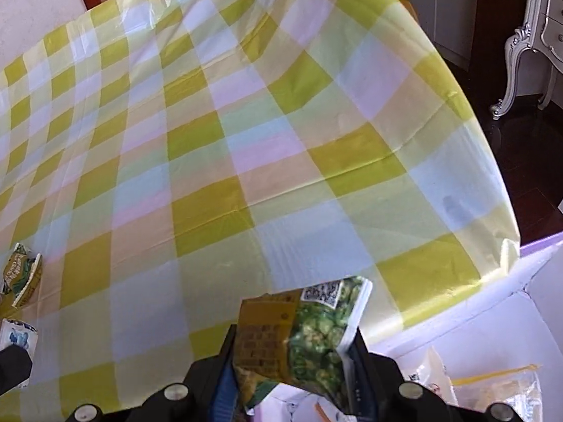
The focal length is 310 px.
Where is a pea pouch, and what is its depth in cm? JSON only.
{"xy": [294, 338], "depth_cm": 9.2}
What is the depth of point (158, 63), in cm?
36.8
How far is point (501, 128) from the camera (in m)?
1.12
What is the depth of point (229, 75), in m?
0.31
